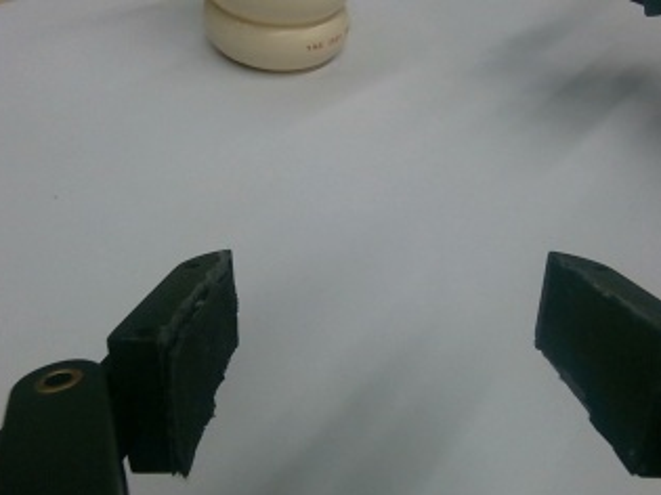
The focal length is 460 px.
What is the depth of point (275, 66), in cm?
30.5
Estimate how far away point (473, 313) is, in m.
0.216
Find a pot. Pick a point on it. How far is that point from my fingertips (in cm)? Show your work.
Where the fingertips would meet: at (387, 282), depth ≈ 11.4 cm
Pot: at (278, 32), depth ≈ 28.9 cm
Ahead = object depth - fingertip depth = 28.9 - 11.4 = 17.5 cm
Right of the fingertips ≈ -5.4 cm
Down from the fingertips ≈ -14.7 cm
Distance = sqrt(ahead^2 + right^2 + down^2) = sqrt(17.5^2 + (-5.4)^2 + (-14.7)^2) = 23.5 cm
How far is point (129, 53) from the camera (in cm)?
30.8
